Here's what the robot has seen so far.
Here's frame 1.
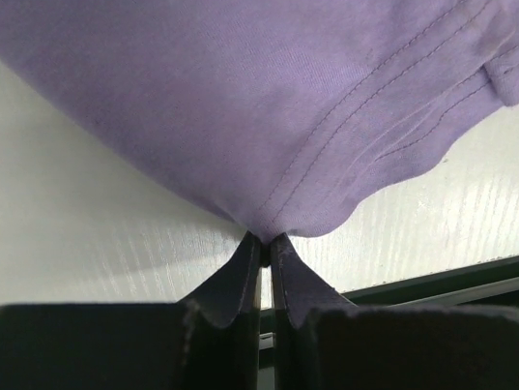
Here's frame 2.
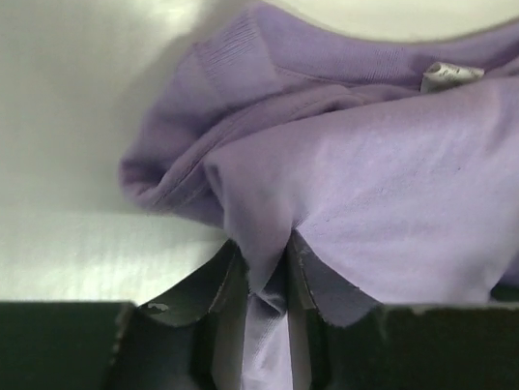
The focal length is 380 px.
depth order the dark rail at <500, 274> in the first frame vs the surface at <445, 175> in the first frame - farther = The dark rail at <500, 274> in the first frame
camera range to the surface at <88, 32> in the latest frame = 0.10 m
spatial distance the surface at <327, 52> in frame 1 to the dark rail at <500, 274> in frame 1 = 0.16 m
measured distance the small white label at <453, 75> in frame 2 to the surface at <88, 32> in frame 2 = 0.13 m
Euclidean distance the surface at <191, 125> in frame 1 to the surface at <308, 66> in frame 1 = 0.04 m
